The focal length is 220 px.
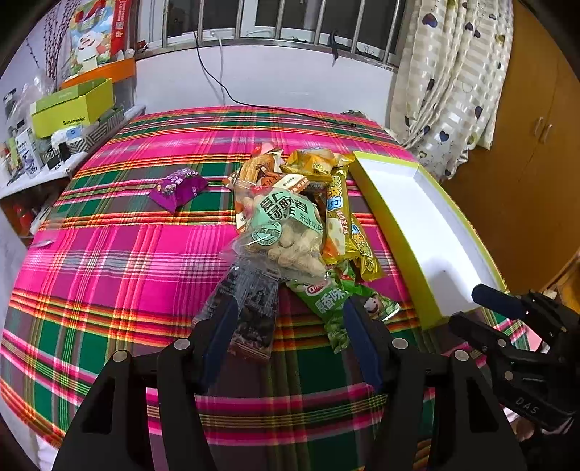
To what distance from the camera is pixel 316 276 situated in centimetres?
17.2

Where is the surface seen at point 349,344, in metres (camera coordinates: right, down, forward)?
(0.052, 0.085, 0.169)

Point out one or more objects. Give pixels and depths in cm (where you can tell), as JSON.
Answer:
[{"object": "dark clear packet", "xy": [250, 308]}, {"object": "yellow-green box", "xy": [73, 105]}, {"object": "purple packet", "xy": [179, 188], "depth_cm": 23.1}, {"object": "green pea packet", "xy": [341, 304]}, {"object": "clear peanut bag", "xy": [286, 232]}, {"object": "black cable", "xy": [254, 105]}]

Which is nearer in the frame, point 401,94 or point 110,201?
point 110,201

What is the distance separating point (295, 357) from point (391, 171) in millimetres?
345

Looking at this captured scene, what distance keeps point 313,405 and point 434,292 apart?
179 millimetres

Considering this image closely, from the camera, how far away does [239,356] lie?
0.501 ft

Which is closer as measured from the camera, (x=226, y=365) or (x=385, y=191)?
(x=226, y=365)

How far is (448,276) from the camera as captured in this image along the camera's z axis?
22.7 cm

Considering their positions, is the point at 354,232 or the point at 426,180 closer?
the point at 354,232

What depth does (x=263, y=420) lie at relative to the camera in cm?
12.3

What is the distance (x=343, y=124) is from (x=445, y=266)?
17.60 inches

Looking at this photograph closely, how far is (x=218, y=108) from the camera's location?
1.697ft

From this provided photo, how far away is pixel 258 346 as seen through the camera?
15.5 centimetres

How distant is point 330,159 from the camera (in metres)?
0.247

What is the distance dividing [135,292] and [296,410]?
173 millimetres

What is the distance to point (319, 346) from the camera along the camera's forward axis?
16.7 cm

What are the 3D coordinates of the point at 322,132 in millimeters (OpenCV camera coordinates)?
(78, -254, 459)
